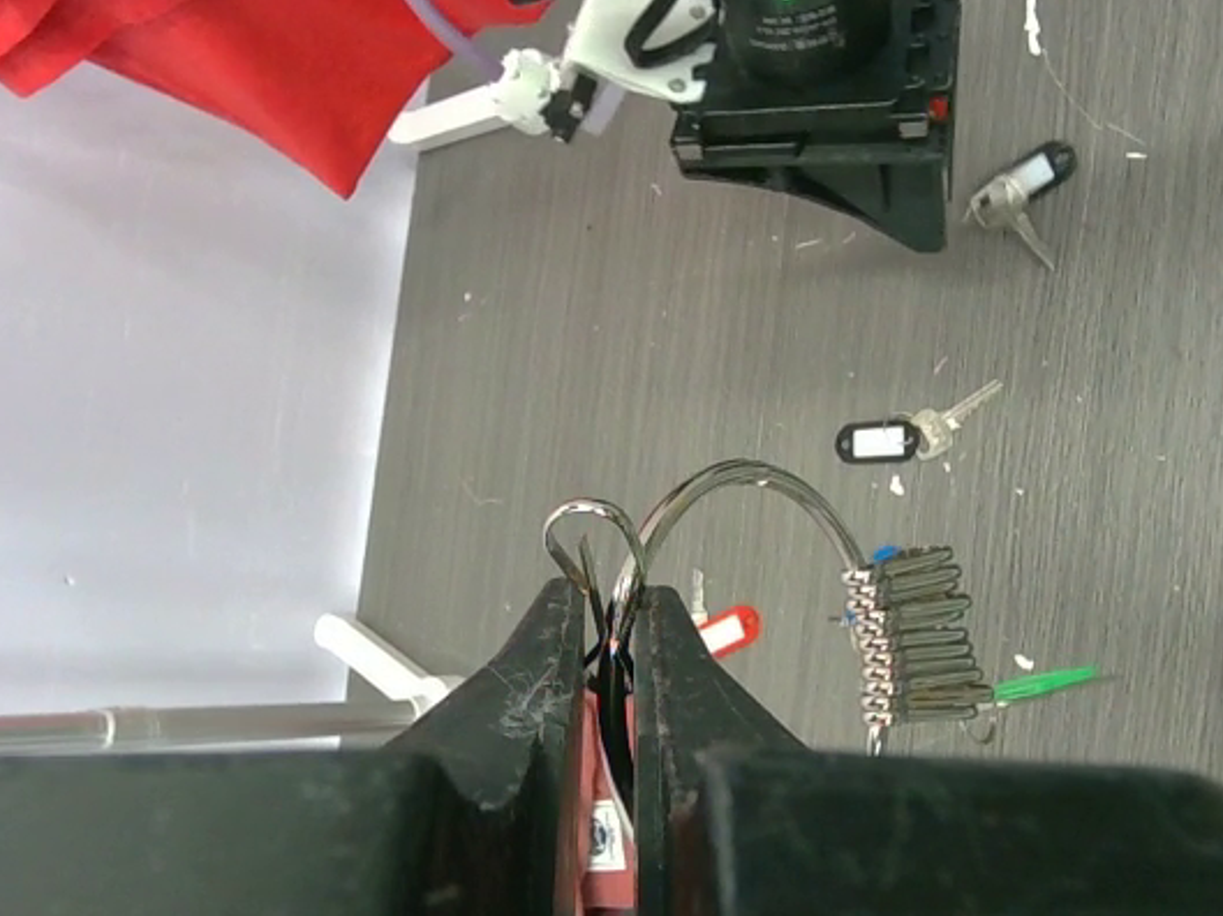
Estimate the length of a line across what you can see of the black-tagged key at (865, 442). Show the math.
Physical span ~ 4.7 cm
Edges: (835, 445), (920, 437)
Span in pixels = sqrt((920 - 835)**2 + (445 - 437)**2) = 85 px
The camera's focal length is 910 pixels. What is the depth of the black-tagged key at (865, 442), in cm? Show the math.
Depth = focal length * physical span / span in pixels = 910 * 4.7 / 85 = 50.3 cm
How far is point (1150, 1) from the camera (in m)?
0.40
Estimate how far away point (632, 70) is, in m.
0.33
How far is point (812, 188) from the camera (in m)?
0.36
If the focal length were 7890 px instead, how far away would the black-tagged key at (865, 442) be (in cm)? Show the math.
Depth = focal length * physical span / span in pixels = 7890 * 4.7 / 85 = 436.3 cm
